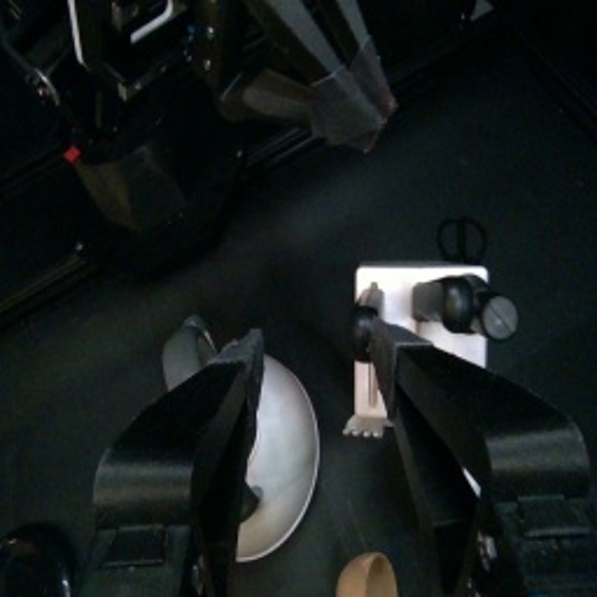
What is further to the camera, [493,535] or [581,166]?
[581,166]

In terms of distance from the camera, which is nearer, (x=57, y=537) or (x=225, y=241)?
(x=57, y=537)

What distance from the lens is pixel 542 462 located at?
7.1 centimetres

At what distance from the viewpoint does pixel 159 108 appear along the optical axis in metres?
0.348

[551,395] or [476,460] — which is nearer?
[476,460]

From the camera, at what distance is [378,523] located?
0.278 meters

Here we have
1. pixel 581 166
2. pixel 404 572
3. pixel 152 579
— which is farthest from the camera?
pixel 581 166

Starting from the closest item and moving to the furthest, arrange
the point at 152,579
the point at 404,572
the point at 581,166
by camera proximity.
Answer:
the point at 152,579 → the point at 404,572 → the point at 581,166

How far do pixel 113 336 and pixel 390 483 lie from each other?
11.68 inches

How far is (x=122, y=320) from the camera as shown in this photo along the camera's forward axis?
39.1cm

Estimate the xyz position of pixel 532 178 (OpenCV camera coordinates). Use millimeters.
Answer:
(240, -92, 375)

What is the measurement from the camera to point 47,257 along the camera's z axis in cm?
44.1

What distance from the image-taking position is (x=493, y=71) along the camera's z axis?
1.457 feet

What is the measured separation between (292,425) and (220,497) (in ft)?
0.605

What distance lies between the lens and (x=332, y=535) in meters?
0.281

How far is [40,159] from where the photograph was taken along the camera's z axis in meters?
0.505

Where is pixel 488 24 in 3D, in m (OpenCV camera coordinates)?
(0.234, -0.254, 0.451)

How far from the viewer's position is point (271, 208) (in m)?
0.416

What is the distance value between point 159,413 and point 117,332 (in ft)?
1.116

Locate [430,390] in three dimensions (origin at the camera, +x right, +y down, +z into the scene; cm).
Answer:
(3.3, 1.8, 9.4)

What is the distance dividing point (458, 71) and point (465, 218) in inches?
6.93

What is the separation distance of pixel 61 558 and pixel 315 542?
21.3 centimetres

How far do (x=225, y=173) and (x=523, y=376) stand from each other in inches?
12.85
